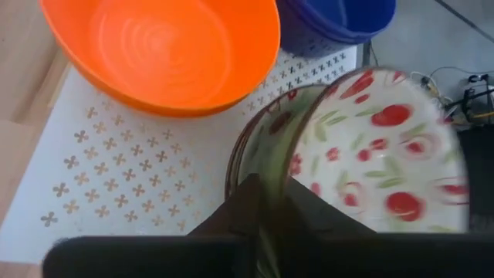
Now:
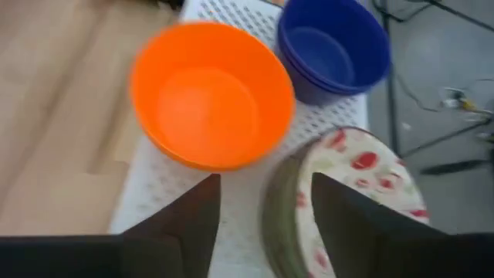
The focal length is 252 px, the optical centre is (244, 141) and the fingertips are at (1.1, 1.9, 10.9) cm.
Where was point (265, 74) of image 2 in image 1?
[246, 1]
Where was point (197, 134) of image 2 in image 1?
[150, 69]
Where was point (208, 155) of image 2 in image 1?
[163, 96]
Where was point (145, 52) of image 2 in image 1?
out of view
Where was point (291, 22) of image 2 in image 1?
out of view
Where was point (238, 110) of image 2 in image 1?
[208, 47]
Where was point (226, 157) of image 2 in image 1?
[188, 100]
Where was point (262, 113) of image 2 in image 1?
[238, 53]
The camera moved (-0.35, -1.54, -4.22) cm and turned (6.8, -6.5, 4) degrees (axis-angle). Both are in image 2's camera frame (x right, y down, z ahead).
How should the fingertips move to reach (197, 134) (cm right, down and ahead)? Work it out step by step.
Match in image 1: (150, 69)
Lens distortion: small
Without the rotation = (150, 69) rotated by (-6.8, 6.5, -4) degrees = (180, 108)
Parallax in y = 108 − 134 = -26 px
Pixels from centre = 108 − 141 = -33 px
Depth = (focal length × move down − pixels from centre × move ahead) ÷ parallax = (252 × (-1.54) − (-33) × (-4.22)) ÷ (-26) = (-388.08 − 139.26) ÷ (-26) = -527.34 ÷ (-26) = 20.3 cm
Right of the camera = (x − centre x) × depth ÷ focal length = (197 − 244) × 20.3 ÷ 252 = -3.8 cm
Down from the camera = (y − centre y) × depth ÷ focal length = (134 − 141) × 20.3 ÷ 252 = -0.6 cm
Offset = (right, down, depth) − fingertips = (-3.8, -0.6, 20.3) − (1.1, 1.9, 10.9) = (-4.9, -2.5, 9.4) cm
Is that point where the fingertips would close? no
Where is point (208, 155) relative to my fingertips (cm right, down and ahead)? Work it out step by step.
Match in image 1: (163, 96)
Lens distortion: small
Without the rotation = (163, 96) rotated by (-6.8, 6.5, -4) degrees = (193, 132)
Parallax in y = 132 − 155 = -23 px
Pixels from centre = 132 − 141 = -9 px
Depth = (focal length × move down − pixels from centre × move ahead) ÷ parallax = (252 × (-1.54) − (-9) × (-4.22)) ÷ (-23) = (-388.08 − 37.98) ÷ (-23) = -426.06 ÷ (-23) = 18.5 cm
Right of the camera = (x − centre x) × depth ÷ focal length = (208 − 244) × 18.5 ÷ 252 = -2.6 cm
Down from the camera = (y − centre y) × depth ÷ focal length = (155 − 141) × 18.5 ÷ 252 = 1.0 cm
Offset = (right, down, depth) − fingertips = (-2.6, 1.0, 18.5) − (1.1, 1.9, 10.9) = (-3.7, -0.9, 7.6) cm
Is that point where the fingertips would close? no
